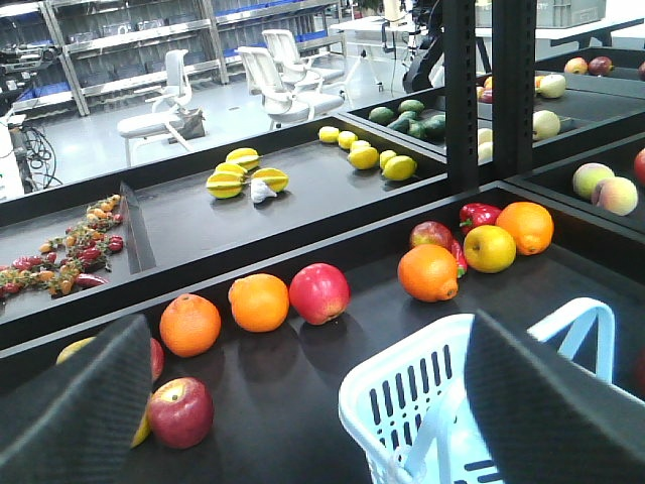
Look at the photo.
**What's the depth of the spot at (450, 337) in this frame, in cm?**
Maybe 52.6 cm.

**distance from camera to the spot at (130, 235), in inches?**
Maybe 45.4 in.

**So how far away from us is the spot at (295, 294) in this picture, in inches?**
It's roughly 30.3 in from the lens.

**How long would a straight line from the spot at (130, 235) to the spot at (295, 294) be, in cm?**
Straight line: 55.4 cm.

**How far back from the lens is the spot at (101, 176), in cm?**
Looks like 143.5 cm.

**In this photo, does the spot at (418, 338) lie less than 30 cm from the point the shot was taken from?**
No

